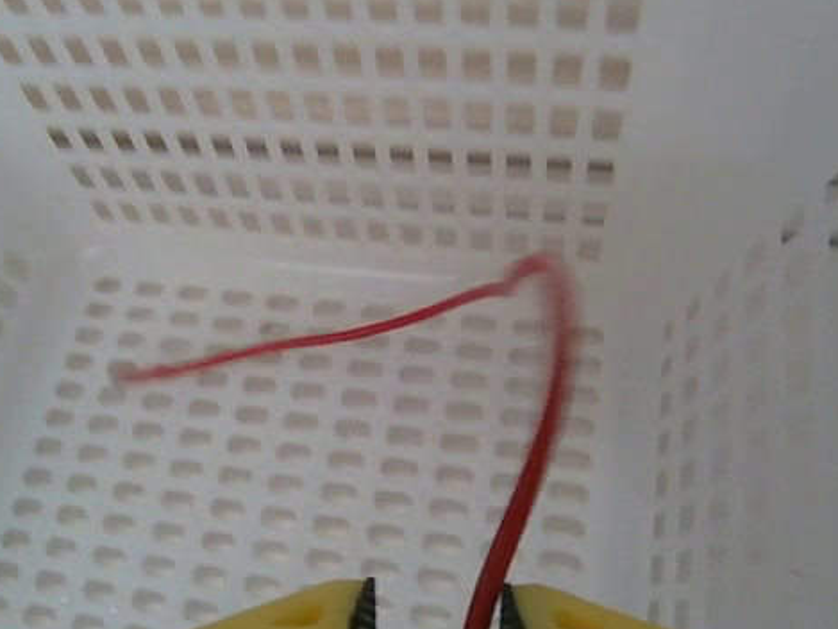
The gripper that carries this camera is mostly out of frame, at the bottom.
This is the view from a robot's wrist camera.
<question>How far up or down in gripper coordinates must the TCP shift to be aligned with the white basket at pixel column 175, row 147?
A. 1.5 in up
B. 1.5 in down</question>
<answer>A</answer>
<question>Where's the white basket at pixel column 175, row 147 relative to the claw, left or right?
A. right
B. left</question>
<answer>B</answer>
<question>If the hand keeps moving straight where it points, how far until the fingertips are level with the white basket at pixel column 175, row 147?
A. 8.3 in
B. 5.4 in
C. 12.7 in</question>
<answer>B</answer>
